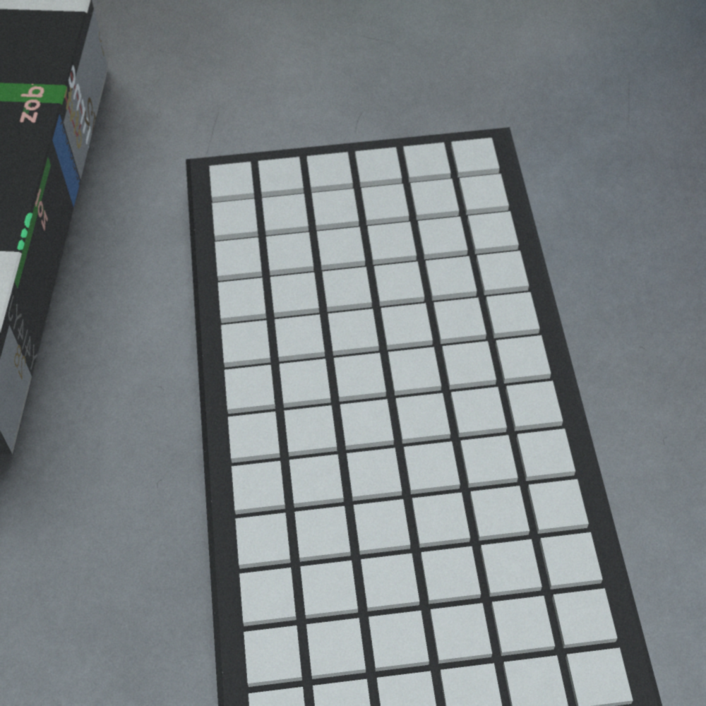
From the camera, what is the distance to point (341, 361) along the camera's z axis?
0.42m

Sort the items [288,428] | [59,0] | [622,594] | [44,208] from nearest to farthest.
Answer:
1. [622,594]
2. [288,428]
3. [44,208]
4. [59,0]

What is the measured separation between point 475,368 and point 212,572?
0.11 m

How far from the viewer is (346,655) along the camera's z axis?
36.4cm

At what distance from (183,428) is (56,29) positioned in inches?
6.88

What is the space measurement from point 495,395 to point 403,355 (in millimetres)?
35

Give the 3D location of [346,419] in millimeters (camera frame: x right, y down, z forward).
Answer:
(-2, 22, 409)

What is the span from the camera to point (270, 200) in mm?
463

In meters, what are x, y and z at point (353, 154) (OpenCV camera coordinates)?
(0.000, -0.078, 0.479)

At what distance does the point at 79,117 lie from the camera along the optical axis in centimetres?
48.6

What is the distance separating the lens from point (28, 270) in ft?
1.41

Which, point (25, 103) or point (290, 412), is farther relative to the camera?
point (25, 103)

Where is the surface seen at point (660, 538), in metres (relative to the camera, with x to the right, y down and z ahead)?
(0.101, 0.061, 0.402)

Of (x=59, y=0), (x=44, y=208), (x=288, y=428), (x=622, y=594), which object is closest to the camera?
(x=622, y=594)

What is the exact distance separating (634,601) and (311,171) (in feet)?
0.66

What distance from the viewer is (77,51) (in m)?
0.48

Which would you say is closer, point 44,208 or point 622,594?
point 622,594

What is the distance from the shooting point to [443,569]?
37.8 centimetres

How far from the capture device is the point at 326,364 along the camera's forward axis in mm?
425

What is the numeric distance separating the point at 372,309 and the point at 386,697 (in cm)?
14.0

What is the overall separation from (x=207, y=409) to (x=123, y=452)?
0.114ft

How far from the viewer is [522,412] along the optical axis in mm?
409
